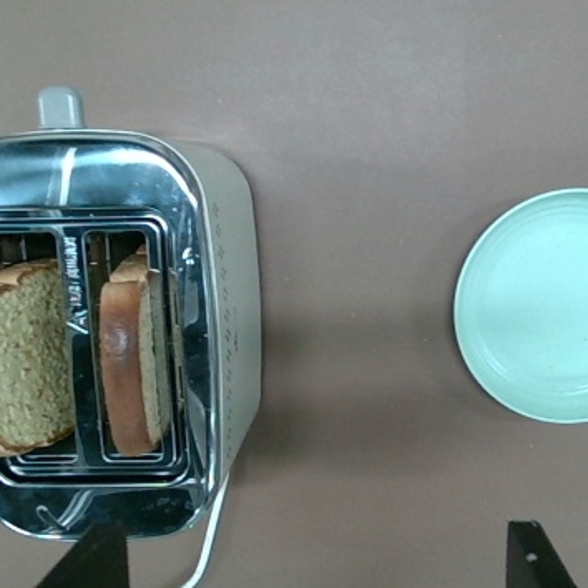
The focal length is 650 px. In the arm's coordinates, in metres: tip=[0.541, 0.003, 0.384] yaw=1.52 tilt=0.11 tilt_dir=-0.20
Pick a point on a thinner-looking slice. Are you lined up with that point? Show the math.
Thinner-looking slice: at (7, 334)
Spot straight below the gripper: (356, 274)
Gap right in the picture ≈ -0.186 m
Gap up in the picture ≈ 0.007 m, after correcting for the viewing angle (in raw pixels, the point is below the landing spot)
Picture right, in the arm's axes = (cos(yaw), sin(yaw)) = (cos(1.52), sin(1.52)) = (0.051, 0.999)
Picture up, in the arm's axes = (-sin(yaw), cos(yaw)) = (-0.999, 0.051)
Move = gap right × picture right + gap up × picture up = -0.186 × (0.051, 0.999) + 0.007 × (-0.999, 0.051) = (-0.016, -0.185) m
New position = tip + move = (0.541, 0.003) + (-0.016, -0.185) = (0.525, -0.182) m
Length of the move = √((-0.016)² + (-0.185)²) = 0.186 m
Lined up (within 0.02 m)? 0.186 ≥ 0.02, so no
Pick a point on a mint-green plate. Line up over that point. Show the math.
Mint-green plate: at (575, 299)
Spot straight below the gripper: (356, 274)
Gap right in the picture ≈ 0.187 m
Gap up in the picture ≈ -0.025 m
Picture right, in the arm's axes = (cos(yaw), sin(yaw)) = (cos(1.52), sin(1.52)) = (0.051, 0.999)
Picture up, in the arm's axes = (-sin(yaw), cos(yaw)) = (-0.999, 0.051)
Move = gap right × picture right + gap up × picture up = 0.187 × (0.051, 0.999) + (-0.025) × (-0.999, 0.051) = (0.035, 0.186) m
New position = tip + move = (0.541, 0.003) + (0.035, 0.186) = (0.576, 0.189) m
Length of the move = √(0.035² + 0.186²) = 0.189 m
Already lined up (within 0.02 m)? 0.189 ≥ 0.02, so no
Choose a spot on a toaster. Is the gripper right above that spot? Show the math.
Toaster: at (80, 196)
Spot straight below the gripper: (356, 274)
Gap right in the picture ≈ -0.147 m
Gap up in the picture ≈ 0.079 m
Picture right, in the arm's axes = (cos(yaw), sin(yaw)) = (cos(1.52), sin(1.52)) = (0.051, 0.999)
Picture up, in the arm's axes = (-sin(yaw), cos(yaw)) = (-0.999, 0.051)
Move = gap right × picture right + gap up × picture up = -0.147 × (0.051, 0.999) + 0.079 × (-0.999, 0.051) = (-0.086, -0.143) m
New position = tip + move = (0.541, 0.003) + (-0.086, -0.143) = (0.455, -0.140) m
Length of the move = √((-0.086)² + (-0.143)²) = 0.167 m
Lined up (within 0.02 m)? 0.167 ≥ 0.02, so no
